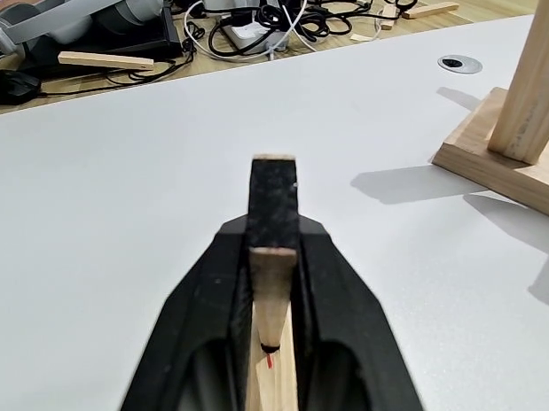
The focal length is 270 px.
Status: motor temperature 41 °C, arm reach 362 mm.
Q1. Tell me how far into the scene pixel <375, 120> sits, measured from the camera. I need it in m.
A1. 0.309

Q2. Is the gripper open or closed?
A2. The gripper appears to be closed on a wooden piece.

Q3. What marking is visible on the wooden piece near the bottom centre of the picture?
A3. A small red mark

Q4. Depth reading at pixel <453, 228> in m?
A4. 0.213

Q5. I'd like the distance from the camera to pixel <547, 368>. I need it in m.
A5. 0.149

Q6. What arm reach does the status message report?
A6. The status message reports an arm reach of 362 mm.

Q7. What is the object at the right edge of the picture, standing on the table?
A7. It is a wooden post fixed to a flat wooden base.

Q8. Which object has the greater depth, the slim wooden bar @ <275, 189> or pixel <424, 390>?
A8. pixel <424, 390>

